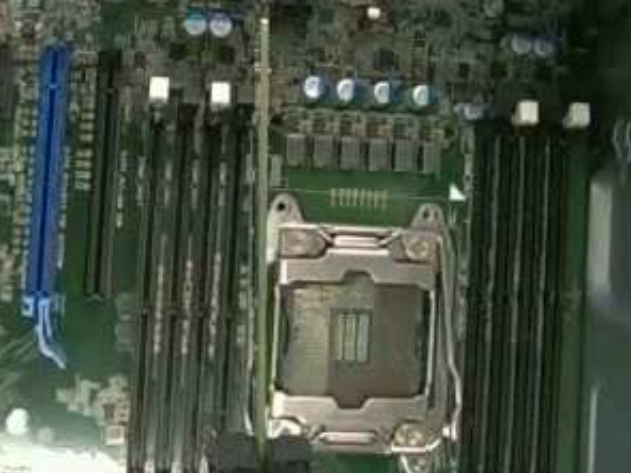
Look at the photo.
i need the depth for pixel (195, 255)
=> approx. 31.1 cm
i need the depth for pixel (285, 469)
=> approx. 13.0 cm
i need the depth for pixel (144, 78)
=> approx. 30.5 cm
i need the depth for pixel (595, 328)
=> approx. 33.8 cm
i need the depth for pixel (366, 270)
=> approx. 31.9 cm
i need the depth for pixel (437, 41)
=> approx. 32.7 cm
